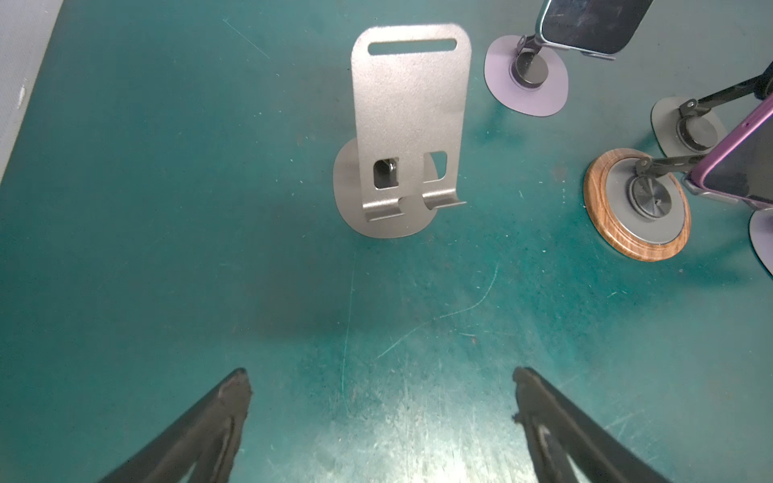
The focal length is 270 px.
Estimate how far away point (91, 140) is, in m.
0.193
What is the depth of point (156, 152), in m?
0.196
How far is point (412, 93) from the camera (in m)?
0.131
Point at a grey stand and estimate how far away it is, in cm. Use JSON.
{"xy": [390, 192], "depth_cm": 15.3}
